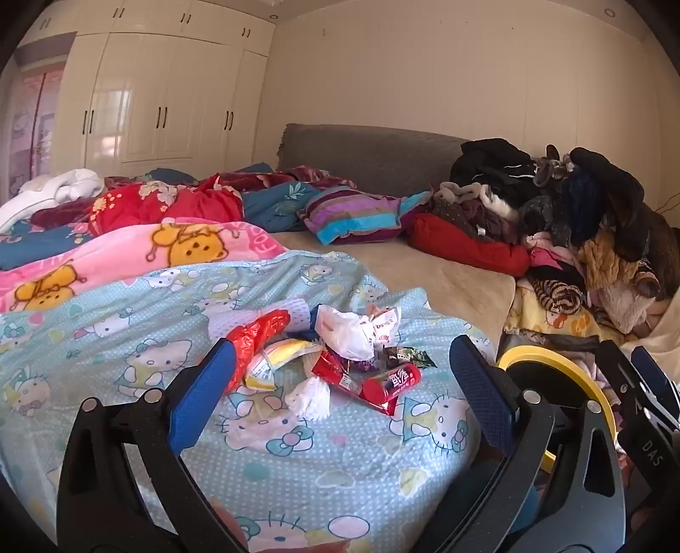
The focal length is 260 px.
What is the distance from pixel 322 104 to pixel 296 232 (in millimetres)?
1825

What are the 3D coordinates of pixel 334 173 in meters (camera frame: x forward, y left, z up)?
(1.889, 0.040, 0.736)

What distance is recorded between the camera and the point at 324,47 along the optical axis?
1.911 meters

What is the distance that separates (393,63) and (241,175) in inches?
61.66

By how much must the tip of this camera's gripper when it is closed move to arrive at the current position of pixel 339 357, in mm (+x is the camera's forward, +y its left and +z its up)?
(176, -1, -69)

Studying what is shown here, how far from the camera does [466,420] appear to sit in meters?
0.272

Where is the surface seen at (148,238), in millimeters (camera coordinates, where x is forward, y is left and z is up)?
(461, 421, 71)

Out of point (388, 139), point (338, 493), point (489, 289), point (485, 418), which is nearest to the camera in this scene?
point (485, 418)

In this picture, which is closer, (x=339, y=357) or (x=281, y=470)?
(x=281, y=470)

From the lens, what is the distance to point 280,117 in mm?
2449

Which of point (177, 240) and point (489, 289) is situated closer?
point (177, 240)

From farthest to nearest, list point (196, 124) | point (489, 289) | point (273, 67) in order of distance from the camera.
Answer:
point (273, 67), point (196, 124), point (489, 289)

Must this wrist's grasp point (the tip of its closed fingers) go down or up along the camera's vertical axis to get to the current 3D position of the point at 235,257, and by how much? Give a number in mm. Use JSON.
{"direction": "up", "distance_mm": 67}

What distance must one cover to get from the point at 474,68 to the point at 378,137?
964 mm

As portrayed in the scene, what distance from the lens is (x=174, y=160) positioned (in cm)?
209.7

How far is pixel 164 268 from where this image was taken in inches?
19.30

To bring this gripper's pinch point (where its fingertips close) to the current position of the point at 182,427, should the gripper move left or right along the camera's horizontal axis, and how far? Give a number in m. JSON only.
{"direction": "left", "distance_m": 0.048}

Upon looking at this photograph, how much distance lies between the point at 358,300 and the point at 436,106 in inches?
69.98

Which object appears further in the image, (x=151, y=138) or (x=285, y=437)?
(x=151, y=138)

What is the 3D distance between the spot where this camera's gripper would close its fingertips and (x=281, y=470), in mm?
163

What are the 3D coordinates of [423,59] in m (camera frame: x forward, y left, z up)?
(1.473, -0.659, 1.659)

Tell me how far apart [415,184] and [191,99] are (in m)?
2.341

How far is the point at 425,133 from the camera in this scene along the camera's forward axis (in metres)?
1.581

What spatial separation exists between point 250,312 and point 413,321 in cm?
27.3

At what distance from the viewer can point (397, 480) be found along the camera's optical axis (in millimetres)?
185

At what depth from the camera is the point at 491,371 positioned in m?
0.079

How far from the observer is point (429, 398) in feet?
0.963
